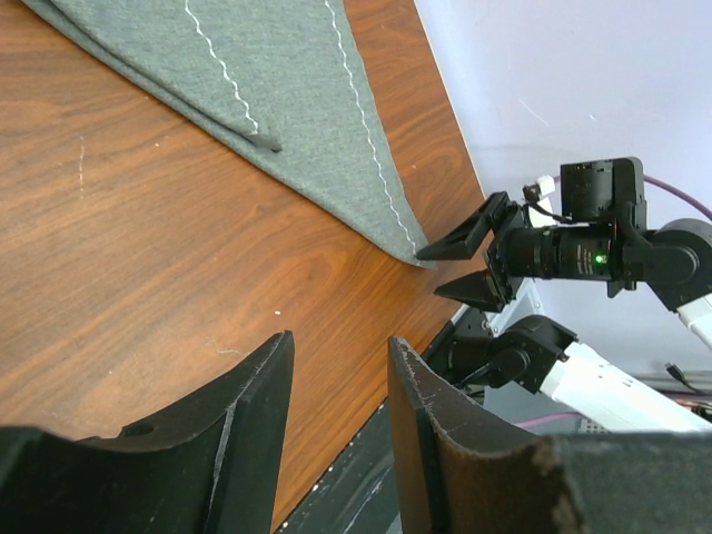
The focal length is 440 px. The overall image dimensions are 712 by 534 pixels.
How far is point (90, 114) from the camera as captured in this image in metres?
0.310

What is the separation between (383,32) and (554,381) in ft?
1.570

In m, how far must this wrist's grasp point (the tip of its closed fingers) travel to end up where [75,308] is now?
0.237

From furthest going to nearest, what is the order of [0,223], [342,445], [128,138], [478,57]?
[478,57] > [342,445] > [128,138] > [0,223]

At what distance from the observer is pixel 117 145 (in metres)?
0.321

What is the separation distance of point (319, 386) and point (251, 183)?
20.9 centimetres

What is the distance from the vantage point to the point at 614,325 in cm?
75.5

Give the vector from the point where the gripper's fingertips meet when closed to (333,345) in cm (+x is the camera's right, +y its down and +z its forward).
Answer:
(-2.3, 5.4, 30.5)

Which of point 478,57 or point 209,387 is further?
point 478,57

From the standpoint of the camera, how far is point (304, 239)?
439 mm

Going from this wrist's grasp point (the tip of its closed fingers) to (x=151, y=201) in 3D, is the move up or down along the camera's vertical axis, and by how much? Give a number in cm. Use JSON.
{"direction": "up", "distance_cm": 7.8}

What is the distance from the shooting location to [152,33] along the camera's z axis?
0.341m

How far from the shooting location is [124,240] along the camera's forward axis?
0.318 metres

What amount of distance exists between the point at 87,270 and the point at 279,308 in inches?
6.39

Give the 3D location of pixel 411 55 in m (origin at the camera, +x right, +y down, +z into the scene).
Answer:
(0.067, -0.302, 0.604)

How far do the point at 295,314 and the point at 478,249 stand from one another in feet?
1.197

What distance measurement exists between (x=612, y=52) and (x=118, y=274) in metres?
0.637

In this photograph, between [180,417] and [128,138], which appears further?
[128,138]

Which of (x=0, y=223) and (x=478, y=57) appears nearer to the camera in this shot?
(x=0, y=223)

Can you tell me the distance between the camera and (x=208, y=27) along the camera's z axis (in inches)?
14.98

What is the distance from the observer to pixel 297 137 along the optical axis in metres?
0.441

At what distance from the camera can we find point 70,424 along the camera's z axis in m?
0.284

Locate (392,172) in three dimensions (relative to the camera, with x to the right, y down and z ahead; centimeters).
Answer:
(3.6, -12.2, 54.4)

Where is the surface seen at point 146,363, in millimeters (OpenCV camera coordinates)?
(-162, 69, 321)

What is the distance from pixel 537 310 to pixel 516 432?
2.593ft

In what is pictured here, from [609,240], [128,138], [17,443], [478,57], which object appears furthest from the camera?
[478,57]

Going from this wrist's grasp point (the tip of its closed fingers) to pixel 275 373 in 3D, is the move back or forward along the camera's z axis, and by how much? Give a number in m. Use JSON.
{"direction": "back", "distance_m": 0.037}
